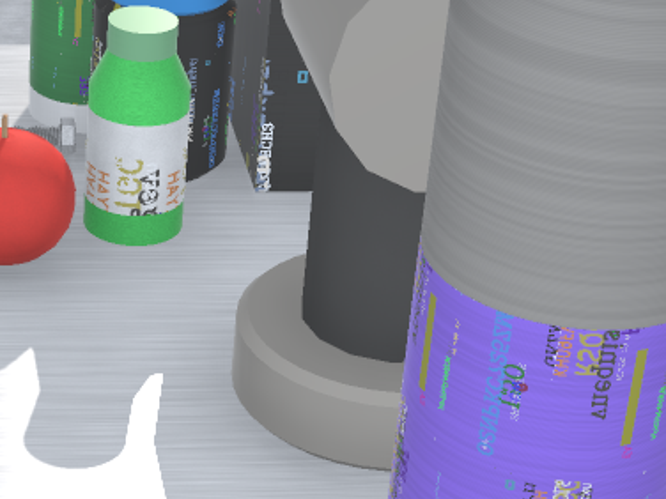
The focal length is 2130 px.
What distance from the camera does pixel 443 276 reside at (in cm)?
61.4

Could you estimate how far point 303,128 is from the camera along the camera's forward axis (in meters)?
0.977

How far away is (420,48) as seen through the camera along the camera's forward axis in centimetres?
72.3

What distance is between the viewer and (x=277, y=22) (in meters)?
0.948

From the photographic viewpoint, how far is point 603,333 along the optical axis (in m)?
0.598

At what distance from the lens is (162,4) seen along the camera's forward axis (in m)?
0.940

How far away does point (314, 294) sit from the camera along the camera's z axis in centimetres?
81.0

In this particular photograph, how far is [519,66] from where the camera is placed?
0.568 meters
